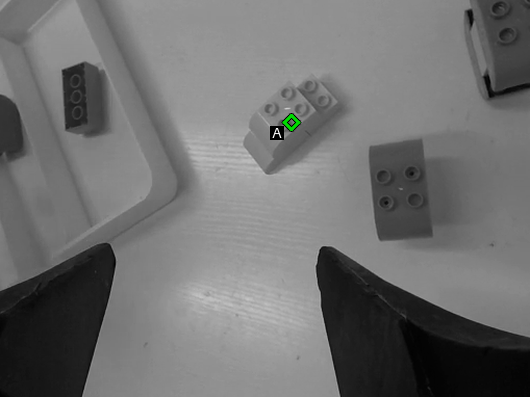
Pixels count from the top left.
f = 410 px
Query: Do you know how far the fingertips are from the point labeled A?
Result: The fingertips are 171 mm from the point labeled A.
